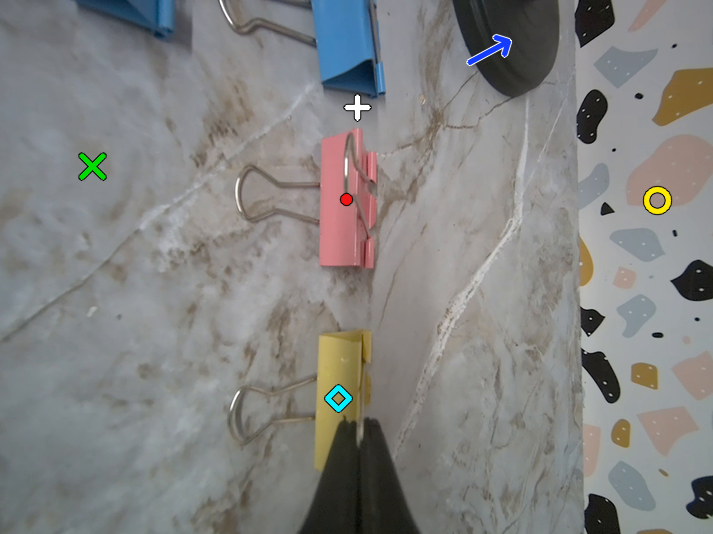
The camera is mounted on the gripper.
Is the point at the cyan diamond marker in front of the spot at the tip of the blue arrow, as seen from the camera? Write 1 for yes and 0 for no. 1
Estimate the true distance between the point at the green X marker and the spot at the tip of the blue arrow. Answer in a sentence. The estimated distance from the spot at the tip of the blue arrow to the point at the green X marker is 8.9 inches.
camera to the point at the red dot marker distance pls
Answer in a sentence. The distance from the camera to the point at the red dot marker is 4.6 inches.
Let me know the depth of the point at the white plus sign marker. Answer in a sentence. The scene depth at the point at the white plus sign marker is 5.6 inches.
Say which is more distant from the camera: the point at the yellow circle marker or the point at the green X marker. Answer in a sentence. Of the point at the yellow circle marker and the point at the green X marker, the more distant from the viewpoint is the point at the yellow circle marker.
